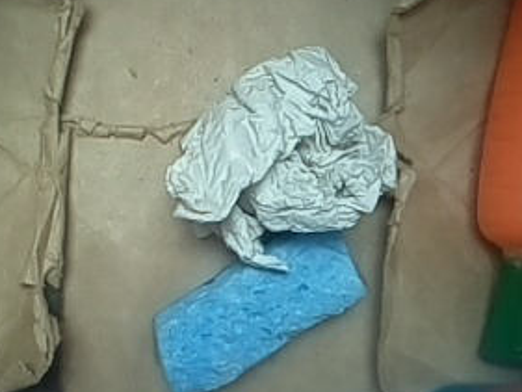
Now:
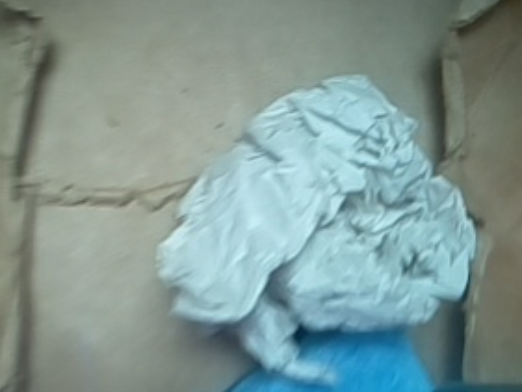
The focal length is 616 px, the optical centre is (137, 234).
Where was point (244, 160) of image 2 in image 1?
[230, 110]
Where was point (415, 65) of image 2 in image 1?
[371, 37]
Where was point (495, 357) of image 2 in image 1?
[410, 260]
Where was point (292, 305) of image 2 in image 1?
[258, 214]
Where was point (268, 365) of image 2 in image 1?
[240, 256]
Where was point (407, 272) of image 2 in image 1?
[339, 193]
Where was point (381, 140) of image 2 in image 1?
[329, 99]
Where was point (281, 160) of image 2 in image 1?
[254, 112]
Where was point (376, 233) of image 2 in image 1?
[323, 166]
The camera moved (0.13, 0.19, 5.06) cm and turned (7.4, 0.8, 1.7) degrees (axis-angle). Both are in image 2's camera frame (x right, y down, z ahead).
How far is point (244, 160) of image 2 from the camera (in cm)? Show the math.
In image 1: (230, 110)
Lens distortion: small
Corrected for the turn = (230, 110) rotated by (-7.4, -0.8, -1.7) degrees = (217, 189)
Parallax in y = 189 - 160 = 29 px
Pixels from centre = 189 - 234 = -45 px
Depth = (focal length * move down - pixels from centre * move ahead) / parallax = (616 * 0.19 - (-45) * 5.06) / 29 = (117.04 - (-227.7)) / 29 = 344.74 / 29 = 11.9 cm
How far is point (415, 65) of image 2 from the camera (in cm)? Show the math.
In image 1: (371, 37)
Lens distortion: small
Corrected for the turn = (371, 37) rotated by (-7.4, -0.8, -1.7) degrees = (349, 116)
Parallax in x = 349 - 415 = -66 px
Pixels from centre = 349 - 137 = 212 px
Depth = (focal length * move right - pixels from centre * move ahead) / parallax = (616 * 0.13 - 212 * 5.06) / (-66) = (80.08 - 1072.72) / (-66) = -992.64 / (-66) = 15.0 cm
